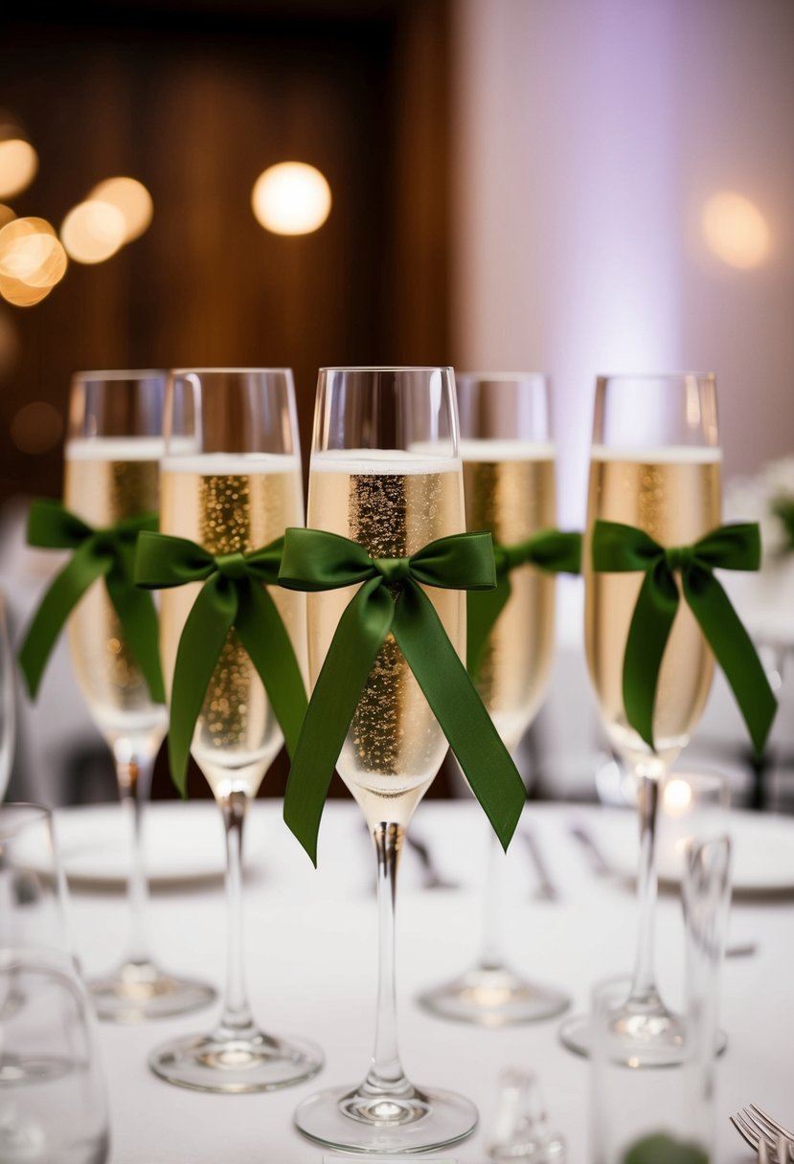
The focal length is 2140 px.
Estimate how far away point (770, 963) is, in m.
0.791
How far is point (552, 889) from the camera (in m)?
0.889
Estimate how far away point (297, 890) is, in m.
0.888
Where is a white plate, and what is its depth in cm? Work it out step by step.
Pixel: (162, 842)
Endpoints: (32, 855), (222, 842)
Apparent size = sqrt((222 - 32)^2 + (855 - 842)^2) = 190 px
Real size ≈ 8.5 cm
Depth = focal length * real size / apparent size = 2140 * 8.5 / 190 = 95.7 cm
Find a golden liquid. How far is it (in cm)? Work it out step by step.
Pixel: (392, 685)
Endpoints: (384, 456), (395, 822)
Apparent size = sqrt((395 - 384)^2 + (822 - 456)^2) = 366 px
Real size ≈ 11.4 cm
Depth = focal length * real size / apparent size = 2140 * 11.4 / 366 = 66.7 cm
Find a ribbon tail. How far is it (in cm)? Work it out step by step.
Pixel: (335, 707)
Endpoints: (296, 836), (377, 580)
Apparent size = sqrt((377 - 296)^2 + (836 - 580)^2) = 269 px
Real size ≈ 8.1 cm
Depth = focal length * real size / apparent size = 2140 * 8.1 / 269 = 64.4 cm
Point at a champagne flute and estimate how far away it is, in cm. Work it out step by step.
Pixel: (394, 717)
Endpoints: (388, 368), (388, 1148)
Apparent size = 1148 - 368 = 780 px
Real size ≈ 24.3 cm
Depth = focal length * real size / apparent size = 2140 * 24.3 / 780 = 66.7 cm
